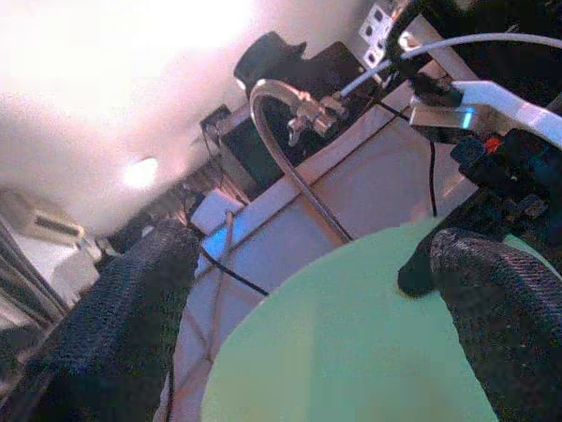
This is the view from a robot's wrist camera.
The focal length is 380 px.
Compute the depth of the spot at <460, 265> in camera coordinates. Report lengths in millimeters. 90 mm
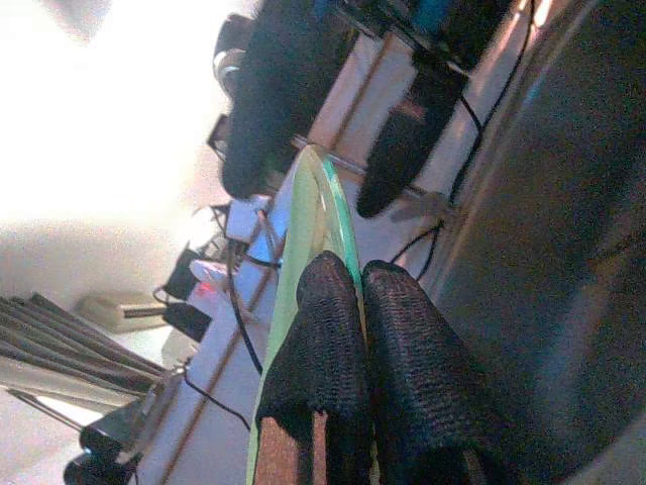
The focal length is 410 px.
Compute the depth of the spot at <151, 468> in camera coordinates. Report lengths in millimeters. 547 mm
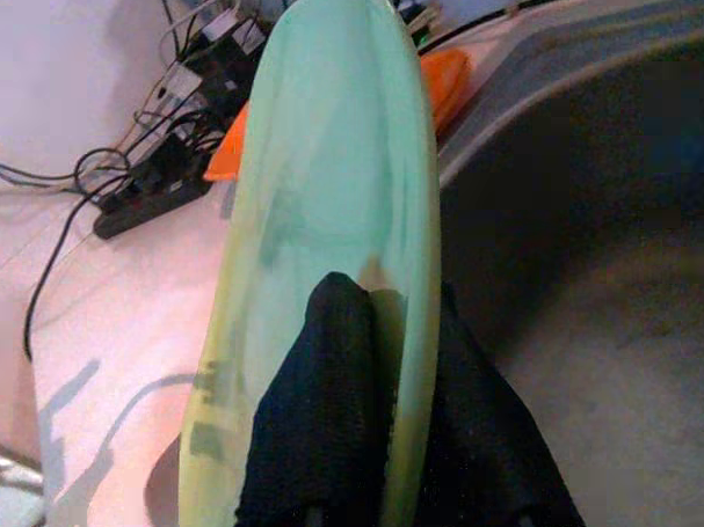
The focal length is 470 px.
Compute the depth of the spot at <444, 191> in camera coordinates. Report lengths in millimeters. 313 mm
